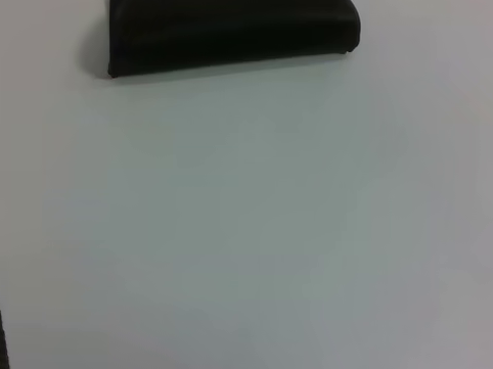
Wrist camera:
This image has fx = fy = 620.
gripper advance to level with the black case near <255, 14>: 32.8 cm
